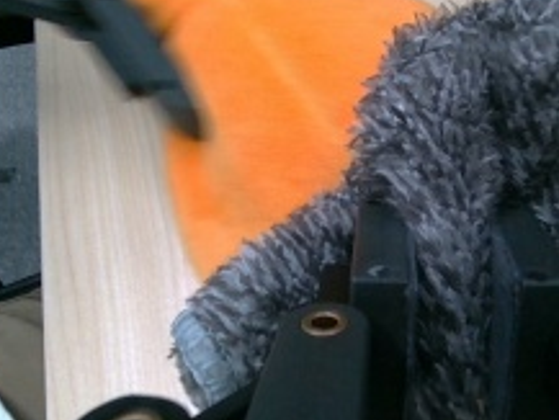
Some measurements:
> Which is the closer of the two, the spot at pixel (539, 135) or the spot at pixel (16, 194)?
spot at pixel (539, 135)
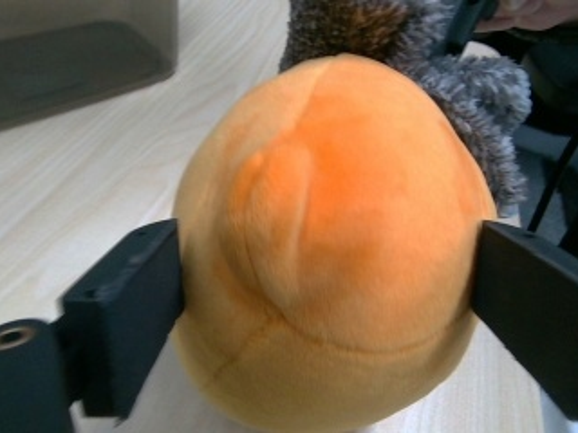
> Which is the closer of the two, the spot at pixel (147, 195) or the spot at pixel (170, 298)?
spot at pixel (170, 298)
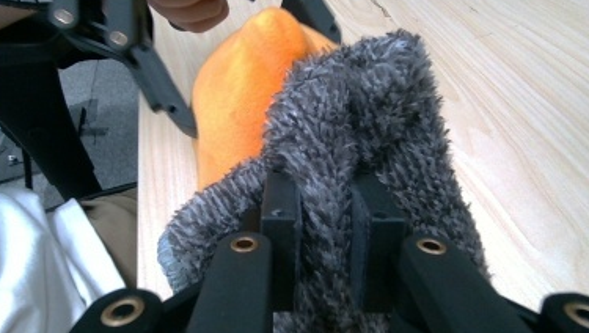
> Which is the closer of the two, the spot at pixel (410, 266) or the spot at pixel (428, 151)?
spot at pixel (410, 266)
